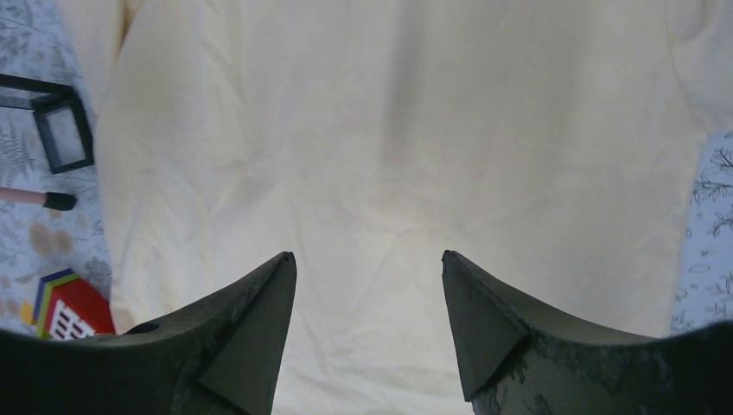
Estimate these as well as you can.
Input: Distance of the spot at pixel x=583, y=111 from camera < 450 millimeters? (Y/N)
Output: Y
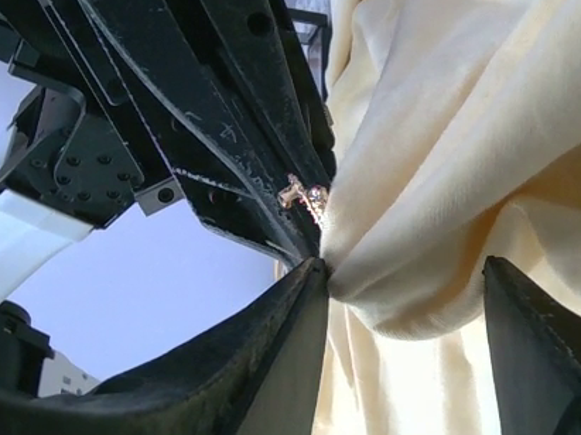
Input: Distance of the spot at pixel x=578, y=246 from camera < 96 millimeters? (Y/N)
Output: N
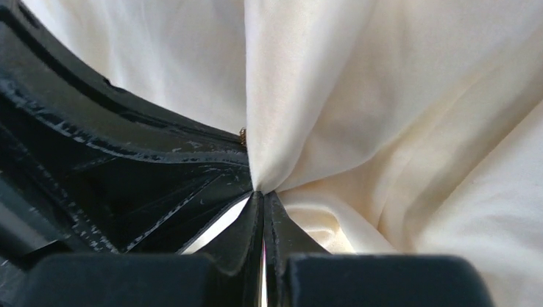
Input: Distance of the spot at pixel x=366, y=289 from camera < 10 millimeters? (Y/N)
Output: N
